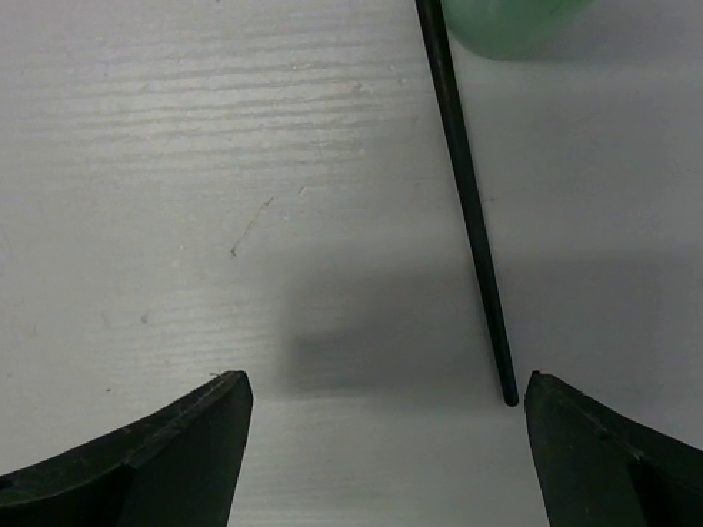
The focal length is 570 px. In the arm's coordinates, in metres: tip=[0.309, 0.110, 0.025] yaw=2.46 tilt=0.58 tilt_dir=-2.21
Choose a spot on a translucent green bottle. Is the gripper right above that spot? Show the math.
Translucent green bottle: at (526, 0)
Spot straight below the gripper: (389, 352)
Offset right in the image ≈ 0.026 m
Offset up in the image ≈ 0.083 m
Image right, in the arm's axes = (cos(yaw), sin(yaw)) = (cos(2.46), sin(2.46)) = (-0.777, 0.630)
Image up, in the arm's axes = (-sin(yaw), cos(yaw)) = (-0.630, -0.777)
Move = offset right * image right + offset up * image up = 0.026 * (-0.777, 0.630) + 0.083 * (-0.630, -0.777) = (-0.072, -0.048) m
New position = tip + move = (0.309, 0.110) + (-0.072, -0.048) = (0.237, 0.062) m
Distance to move = sqrt((-0.072)^2 + (-0.048)^2) = 0.087 m
Lined up (within 0.02 m)? 0.087 >= 0.02, so no
